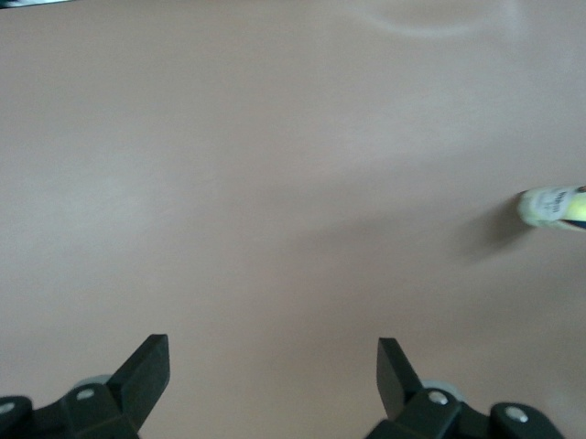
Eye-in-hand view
For this image, is the spot at pixel (211, 242) less than 30 cm away from the camera?
a) No
b) Yes
Answer: a
Range to the spot at pixel (125, 215)?
a) 31.7 cm
b) 10.9 cm
c) 18.6 cm
d) 54.0 cm
Answer: d
If I'm looking through this camera, how far away is the spot at pixel (150, 301)?
a) 55.6 cm
b) 16.1 cm
c) 30.0 cm
d) 103.1 cm
Answer: a
In this picture, how far from the camera is the spot at pixel (219, 72)?
a) 98.0 cm
b) 54.8 cm
c) 175.3 cm
Answer: b
which one closer to camera, the spot at pixel (61, 205) or the spot at pixel (376, 294)?
a) the spot at pixel (61, 205)
b) the spot at pixel (376, 294)
Answer: a
How far is the spot at pixel (37, 22) from where the picture was taken?
a) 99.3 cm
b) 12.5 cm
c) 25.0 cm
d) 49.8 cm
Answer: d
